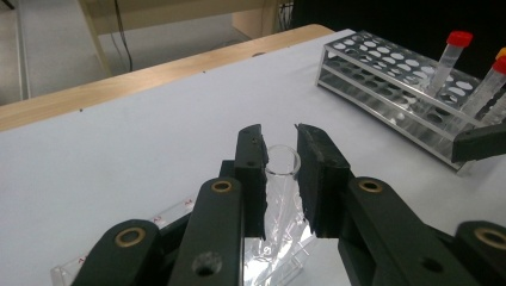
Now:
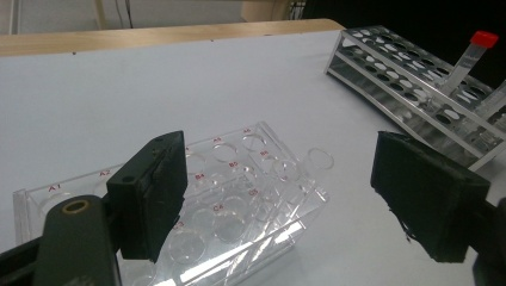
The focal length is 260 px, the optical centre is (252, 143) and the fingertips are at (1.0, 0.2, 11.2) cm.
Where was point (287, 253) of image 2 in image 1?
[297, 276]
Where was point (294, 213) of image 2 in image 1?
[298, 244]
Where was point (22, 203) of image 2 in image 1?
[58, 278]
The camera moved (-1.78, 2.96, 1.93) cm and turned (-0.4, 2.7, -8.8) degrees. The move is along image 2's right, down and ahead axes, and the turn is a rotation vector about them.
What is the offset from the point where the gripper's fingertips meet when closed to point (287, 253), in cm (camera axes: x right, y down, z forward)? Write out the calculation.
Match in image 1: (297, 276)
Lens distortion: small
Without the rotation = (297, 276) rotated by (0.4, -2.7, 8.8) degrees = (264, 277)
Disparity in y = 277 − 253 = 24 px
Pixels from centre = 277 − 143 = 134 px
Depth = (focal length × move down − pixels from centre × move ahead) ÷ disparity = (260 × 2.96 − 134 × 1.93) ÷ 24 = (769.6 − 258.62) ÷ 24 = 510.98 ÷ 24 = 21.3 cm
Right of the camera = (x − centre x) × depth ÷ focal length = (287 − 252) × 21.3 ÷ 260 = 2.9 cm
Down from the camera = (y − centre y) × depth ÷ focal length = (253 − 143) × 21.3 ÷ 260 = 9.0 cm
Offset = (right, down, depth) − fingertips = (2.9, 9.0, 21.3) − (1.0, 0.2, 11.2) = (1.9, 8.8, 10.1) cm
Between the fingers? no
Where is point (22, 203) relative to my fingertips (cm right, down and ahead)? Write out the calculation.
Match in image 1: (58, 278)
Lens distortion: small
Without the rotation = (58, 278) rotated by (0.4, -2.7, 8.8) degrees = (20, 248)
Disparity in y = 248 − 203 = 45 px
Pixels from centre = 248 − 143 = 105 px
Depth = (focal length × move down − pixels from centre × move ahead) ÷ disparity = (260 × 2.96 − 105 × 1.93) ÷ 45 = (769.6 − 202.65) ÷ 45 = 566.95 ÷ 45 = 12.6 cm
Right of the camera ≈ -11.3 cm
Down from the camera ≈ 2.9 cm
Offset = (right, down, depth) − fingertips = (-11.3, 2.9, 12.6) − (1.0, 0.2, 11.2) = (-12.3, 2.7, 1.4) cm
Between the fingers? no
